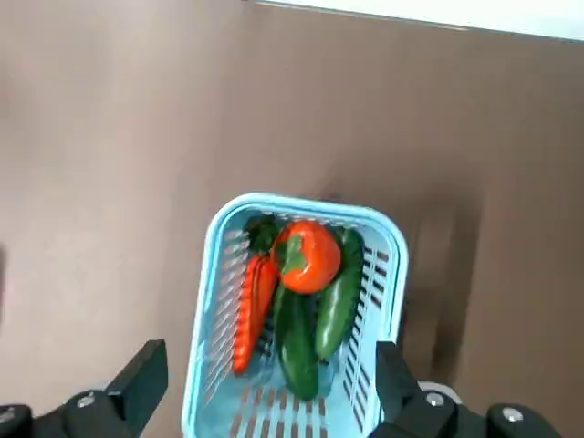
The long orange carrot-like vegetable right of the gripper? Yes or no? no
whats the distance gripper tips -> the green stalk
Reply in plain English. Something like 0.270 m.
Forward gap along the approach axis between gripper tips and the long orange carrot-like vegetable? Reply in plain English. 0.300 m.
